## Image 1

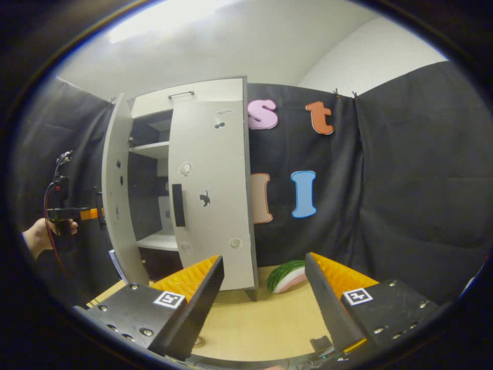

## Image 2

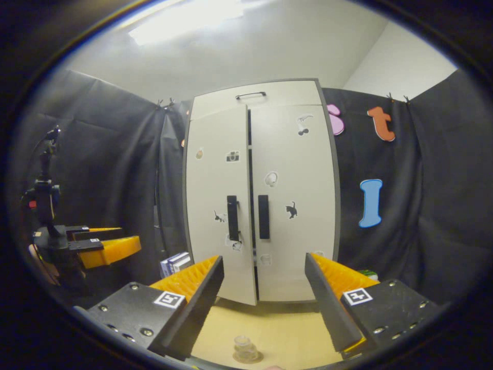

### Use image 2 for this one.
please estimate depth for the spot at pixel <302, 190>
About 47.6 centimeters

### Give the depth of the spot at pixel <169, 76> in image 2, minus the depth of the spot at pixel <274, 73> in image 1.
-34.9 centimeters

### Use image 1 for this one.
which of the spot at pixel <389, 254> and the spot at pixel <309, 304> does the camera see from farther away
The spot at pixel <389, 254>

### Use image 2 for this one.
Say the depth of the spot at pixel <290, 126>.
About 50.1 centimeters

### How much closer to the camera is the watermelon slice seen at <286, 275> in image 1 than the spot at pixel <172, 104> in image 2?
33.4 centimeters

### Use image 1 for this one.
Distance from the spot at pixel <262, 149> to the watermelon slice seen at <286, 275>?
About 77.7 centimeters

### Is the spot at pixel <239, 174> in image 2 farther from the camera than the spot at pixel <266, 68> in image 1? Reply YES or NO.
NO

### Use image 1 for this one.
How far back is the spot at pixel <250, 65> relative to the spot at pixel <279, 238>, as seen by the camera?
About 80.8 centimeters

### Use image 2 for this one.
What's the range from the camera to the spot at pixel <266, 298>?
About 48.2 centimeters

